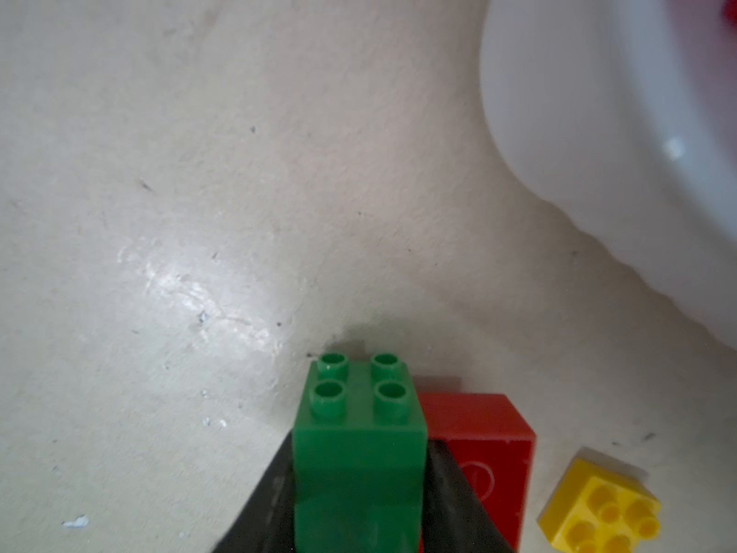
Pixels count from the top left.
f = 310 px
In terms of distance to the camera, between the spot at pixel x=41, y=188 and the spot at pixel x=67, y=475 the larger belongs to the spot at pixel x=67, y=475.
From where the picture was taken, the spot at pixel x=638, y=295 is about 0.117 m away.
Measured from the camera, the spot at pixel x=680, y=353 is 0.123 m away.
